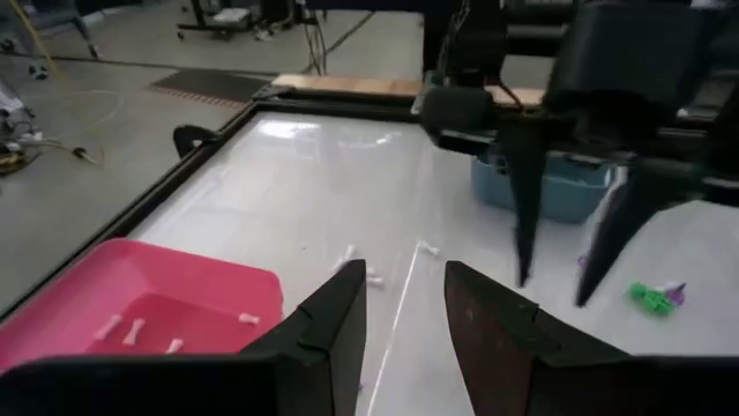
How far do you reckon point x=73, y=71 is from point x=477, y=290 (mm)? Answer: 4459 millimetres or so.
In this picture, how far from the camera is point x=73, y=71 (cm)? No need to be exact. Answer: It's 336 centimetres away.
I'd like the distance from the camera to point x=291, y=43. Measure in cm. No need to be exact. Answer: Maybe 361 centimetres.
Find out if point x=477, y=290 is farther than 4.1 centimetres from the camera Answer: yes
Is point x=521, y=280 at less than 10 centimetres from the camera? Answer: no
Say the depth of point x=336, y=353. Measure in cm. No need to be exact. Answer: Around 6 centimetres.
